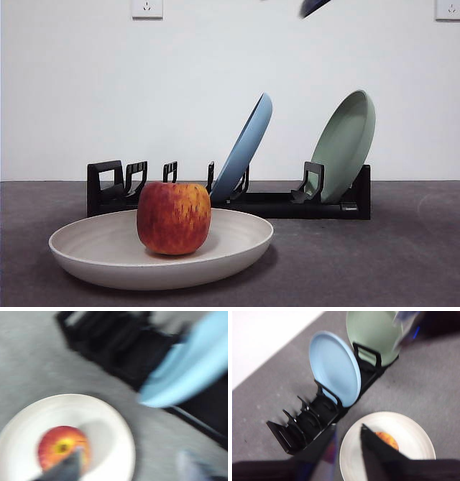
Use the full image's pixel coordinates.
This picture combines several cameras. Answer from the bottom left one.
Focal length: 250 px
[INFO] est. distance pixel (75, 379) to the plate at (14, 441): 14 cm
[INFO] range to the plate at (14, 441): 39 cm
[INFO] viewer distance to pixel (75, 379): 45 cm
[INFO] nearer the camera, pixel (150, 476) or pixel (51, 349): Pixel (150, 476)
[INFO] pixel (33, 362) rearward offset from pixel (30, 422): 7 cm
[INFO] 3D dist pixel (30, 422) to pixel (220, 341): 30 cm
